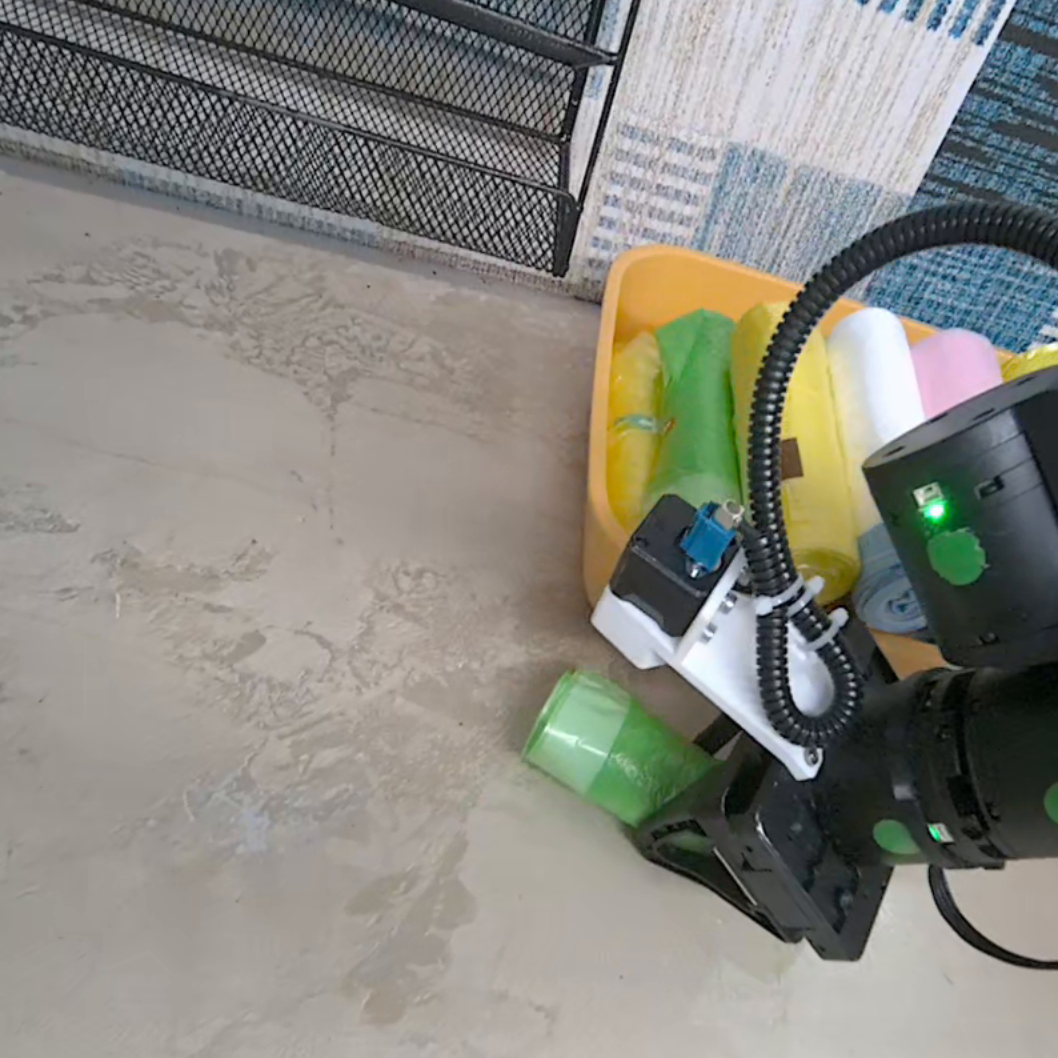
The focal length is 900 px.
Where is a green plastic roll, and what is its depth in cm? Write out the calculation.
Position in the image: (602, 745)
Edges: (588, 799), (644, 710)
Size in the image = sqrt((644 - 588)**2 + (799 - 710)**2) = 105 px
Real size ~ 4.1 cm
Distance from the camera = focal length * real size / size in the image = 900 * 4.1 / 105 = 35.1 cm
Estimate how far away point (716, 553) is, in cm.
26.9
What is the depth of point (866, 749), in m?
0.28
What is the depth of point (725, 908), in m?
0.38
